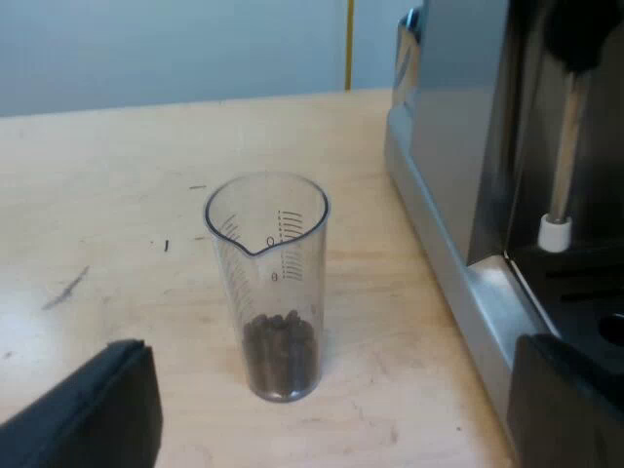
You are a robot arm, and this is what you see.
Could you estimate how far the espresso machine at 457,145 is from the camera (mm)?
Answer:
About 299 mm
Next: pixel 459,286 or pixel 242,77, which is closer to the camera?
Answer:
Pixel 459,286
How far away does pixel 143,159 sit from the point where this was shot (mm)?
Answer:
About 479 mm
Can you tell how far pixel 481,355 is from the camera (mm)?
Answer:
About 285 mm
